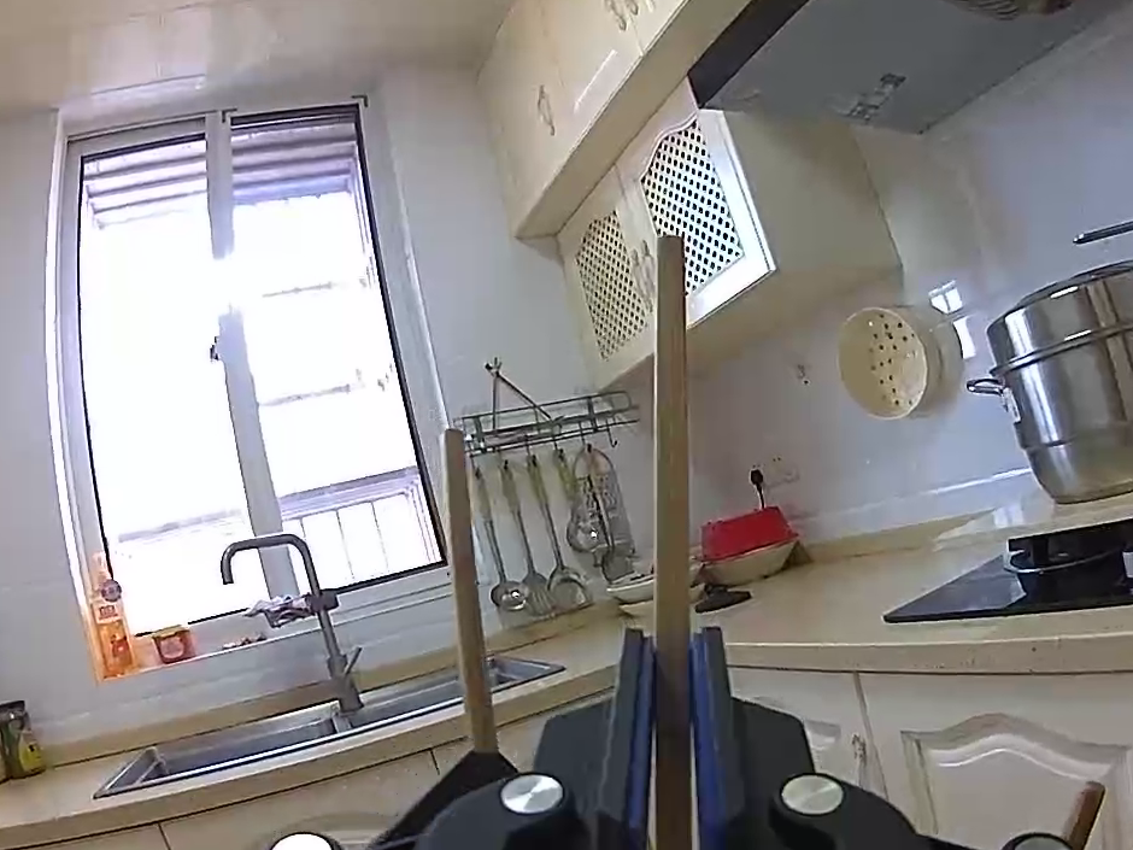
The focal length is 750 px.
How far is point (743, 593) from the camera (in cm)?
148.1
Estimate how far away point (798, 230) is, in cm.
125.0
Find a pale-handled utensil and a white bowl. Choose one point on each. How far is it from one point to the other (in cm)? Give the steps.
Pale-handled utensil: pixel (530, 584), depth ≈ 167.9 cm
White bowl: pixel (744, 568), depth ≈ 165.1 cm
Difference across the image ≈ 48.7 cm
Depth difference = 167.9 - 165.1 = 2.8 cm
Total distance = sqrt(difference across the image^2 + depth difference^2) = sqrt(48.7^2 + 2.8^2) = 48.8 cm
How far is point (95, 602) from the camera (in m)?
1.224
